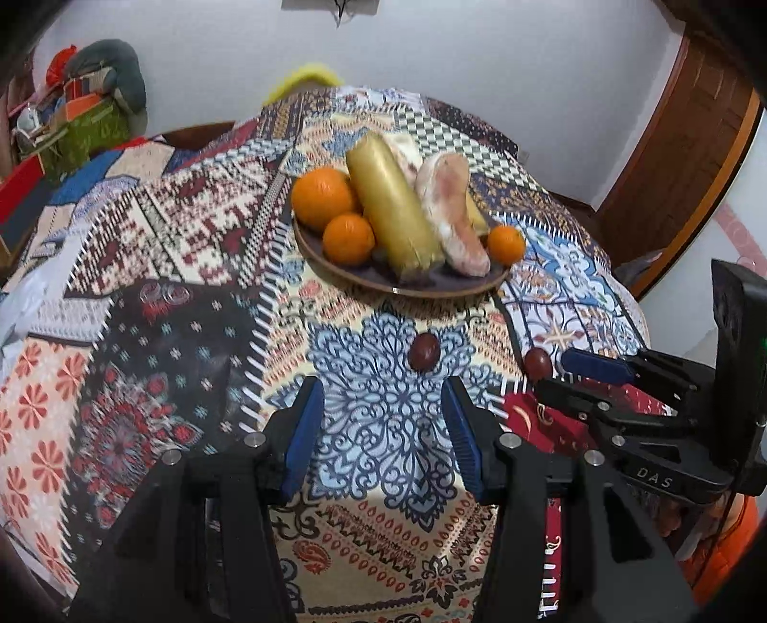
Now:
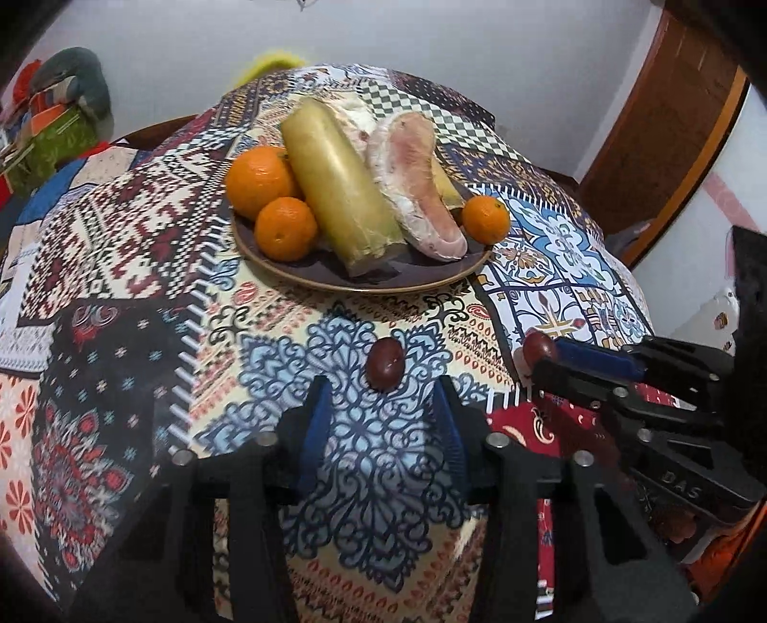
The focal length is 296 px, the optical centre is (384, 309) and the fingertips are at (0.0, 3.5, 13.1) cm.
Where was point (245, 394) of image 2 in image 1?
[311, 367]
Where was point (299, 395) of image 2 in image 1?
[358, 370]
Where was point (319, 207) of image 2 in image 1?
[378, 225]
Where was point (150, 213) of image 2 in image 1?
[217, 212]
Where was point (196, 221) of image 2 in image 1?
[261, 223]
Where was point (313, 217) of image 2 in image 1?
[372, 233]
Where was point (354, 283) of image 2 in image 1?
[401, 288]
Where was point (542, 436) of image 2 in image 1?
[544, 419]
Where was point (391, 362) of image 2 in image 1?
[430, 349]
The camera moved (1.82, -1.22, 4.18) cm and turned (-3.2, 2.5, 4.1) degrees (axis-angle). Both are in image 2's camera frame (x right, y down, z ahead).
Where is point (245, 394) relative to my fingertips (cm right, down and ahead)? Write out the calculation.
In image 1: (311, 367)
Lens distortion: too large to triangulate
Depth ≈ 12.2 cm
Right of the camera ≈ -6.5 cm
Down from the camera ≈ 3.9 cm
Offset = (right, down, depth) - fingertips = (-6.5, 3.9, 12.2) - (0.0, 3.5, 13.1) = (-6.5, 0.4, -0.9) cm
Between the fingers? no
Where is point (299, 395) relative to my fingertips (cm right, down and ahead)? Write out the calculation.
In image 1: (358, 370)
Lens distortion: too large to triangulate
Depth ≈ 12.7 cm
Right of the camera ≈ -3.9 cm
Down from the camera ≈ 4.0 cm
Offset = (right, down, depth) - fingertips = (-3.9, 4.0, 12.7) - (0.0, 3.5, 13.1) = (-3.9, 0.5, -0.4) cm
Between the fingers? maybe
